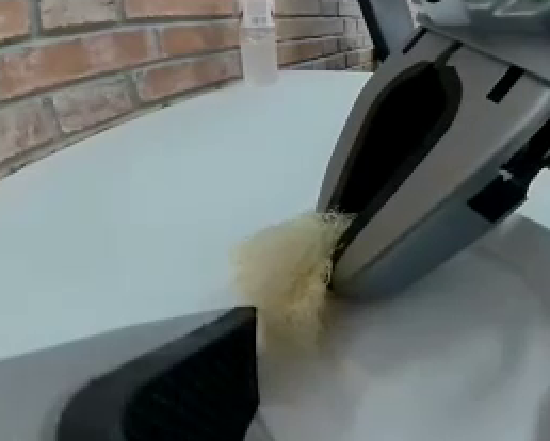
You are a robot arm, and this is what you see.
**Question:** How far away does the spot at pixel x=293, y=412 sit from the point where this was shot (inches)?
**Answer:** about 4.4 inches

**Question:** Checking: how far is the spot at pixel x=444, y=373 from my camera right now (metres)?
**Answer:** about 0.104 metres

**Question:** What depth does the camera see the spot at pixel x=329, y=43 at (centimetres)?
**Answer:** about 89.2 centimetres

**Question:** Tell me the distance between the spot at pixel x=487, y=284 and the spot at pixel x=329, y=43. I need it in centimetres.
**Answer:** about 94.9 centimetres

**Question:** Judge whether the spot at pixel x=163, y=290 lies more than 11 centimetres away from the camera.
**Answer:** yes

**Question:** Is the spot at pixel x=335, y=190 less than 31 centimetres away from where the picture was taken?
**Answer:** yes

